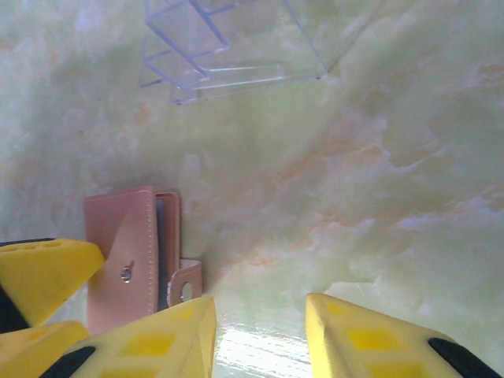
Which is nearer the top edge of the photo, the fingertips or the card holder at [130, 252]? the card holder at [130, 252]
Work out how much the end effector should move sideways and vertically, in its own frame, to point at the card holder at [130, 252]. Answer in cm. 7.8 cm to the left, then 4.1 cm down
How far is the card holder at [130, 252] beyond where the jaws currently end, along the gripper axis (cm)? 8.5 cm
